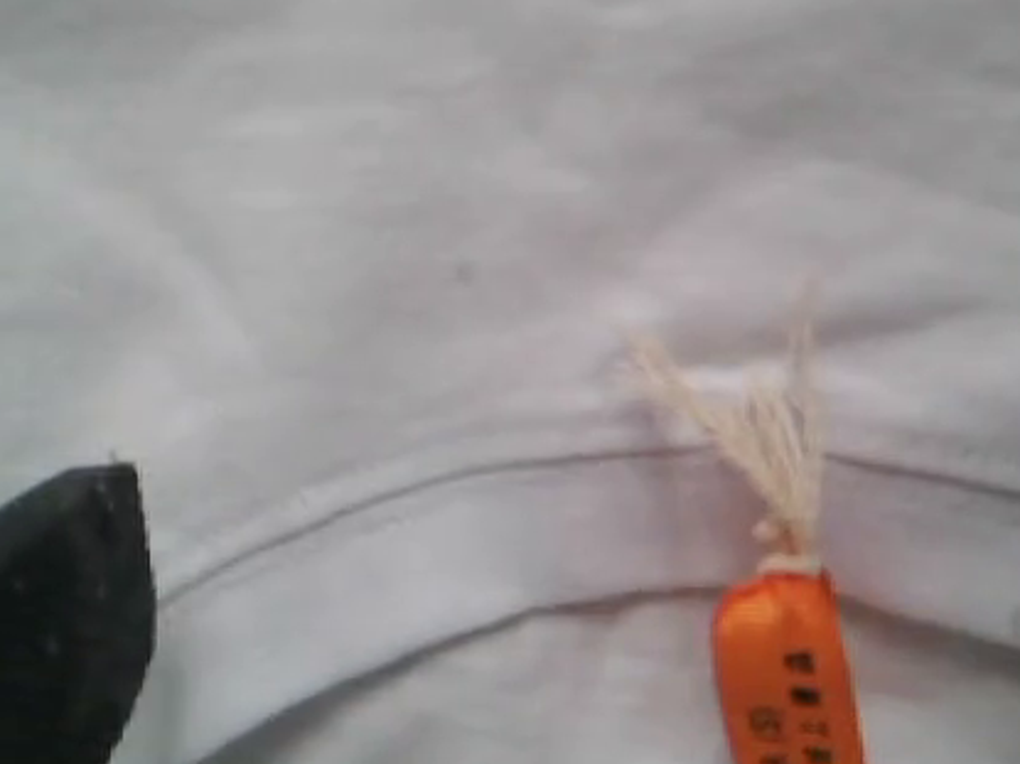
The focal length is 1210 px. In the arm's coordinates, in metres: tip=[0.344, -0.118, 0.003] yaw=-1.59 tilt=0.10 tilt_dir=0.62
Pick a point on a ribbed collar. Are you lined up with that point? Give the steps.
Ribbed collar: pixel (451, 546)
Where the gripper would land: (644, 458)
Error right in the picture ≈ -0.023 m
Error up in the picture ≈ -0.012 m
Picture right, in the arm's axes = (cos(yaw), sin(yaw)) = (cos(-1.59), sin(-1.59)) = (-0.019, -1.000)
Picture up, in the arm's axes = (-sin(yaw), cos(yaw)) = (1.000, -0.019)
Move = error right × picture right + error up × picture up = -0.023 × (-0.019, -1.000) + (-0.012) × (1.000, -0.019) = (-0.012, 0.023) m
Goal = tip + move = (0.344, -0.118) + (-0.012, 0.023) = (0.332, -0.095) m
Length of the move = √((-0.012)² + 0.023²) = 0.026 m
Lined up (within 0.02 m)? 0.026 ≥ 0.02, so no
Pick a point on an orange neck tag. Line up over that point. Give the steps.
Orange neck tag: pixel (792, 728)
Where the gripper would land: (644, 458)
Error right in the picture ≈ 0.016 m
Error up in the picture ≈ -0.019 m
Picture right, in the arm's axes = (cos(yaw), sin(yaw)) = (cos(-1.59), sin(-1.59)) = (-0.019, -1.000)
Picture up, in the arm's axes = (-sin(yaw), cos(yaw)) = (1.000, -0.019)
Move = error right × picture right + error up × picture up = 0.016 × (-0.019, -1.000) + (-0.019) × (1.000, -0.019) = (-0.019, -0.016) m
Goal = tip + move = (0.344, -0.118) + (-0.019, -0.016) = (0.325, -0.134) m
Length of the move = √((-0.019)² + (-0.016)²) = 0.025 m
Lined up to begin with (within 0.02 m)? 0.025 ≥ 0.02, so no
